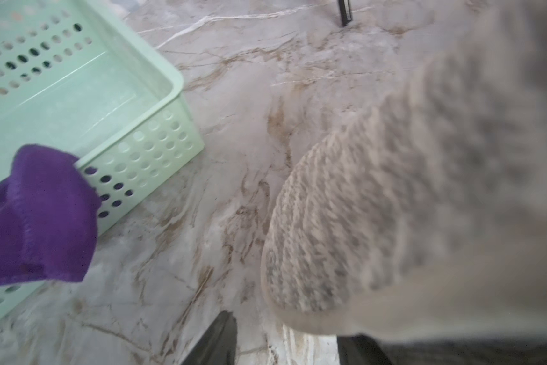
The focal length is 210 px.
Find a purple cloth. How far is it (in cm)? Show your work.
Pixel: (43, 205)
Edges: (43, 146), (43, 279)
Apparent size = 279 − 146 = 133 px
True size ≈ 8.9 cm
Distance from the camera = focal length × true size ÷ apparent size = 210 × 8.9 ÷ 133 = 14.1 cm
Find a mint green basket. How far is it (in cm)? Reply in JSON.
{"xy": [83, 91], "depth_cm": 28.7}
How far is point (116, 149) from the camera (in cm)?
16.9
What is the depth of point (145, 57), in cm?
19.1
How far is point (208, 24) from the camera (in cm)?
33.1
